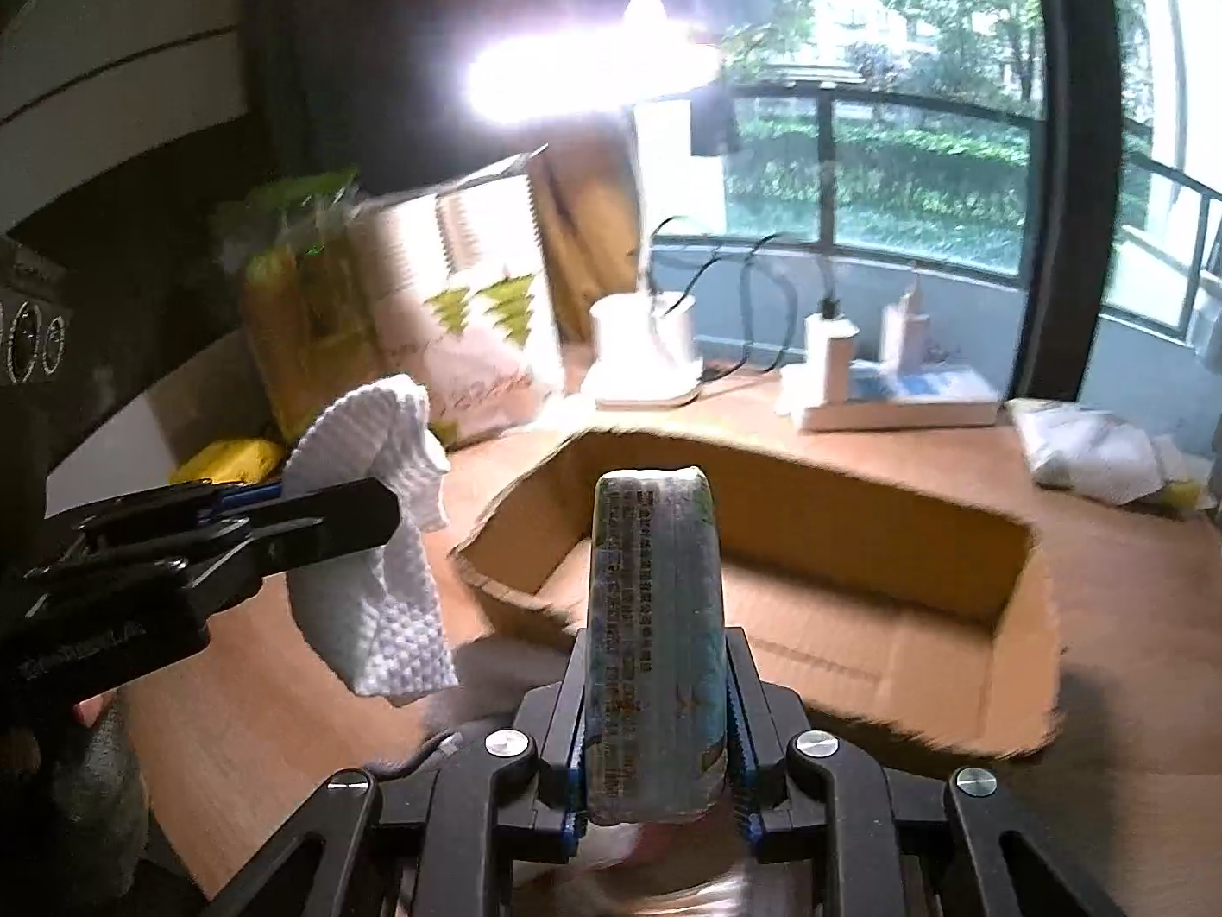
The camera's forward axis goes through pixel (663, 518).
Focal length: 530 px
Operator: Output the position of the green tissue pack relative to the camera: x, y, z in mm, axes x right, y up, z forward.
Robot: [-1, -22, 88]
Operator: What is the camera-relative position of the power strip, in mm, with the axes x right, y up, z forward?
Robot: [190, 78, 397]
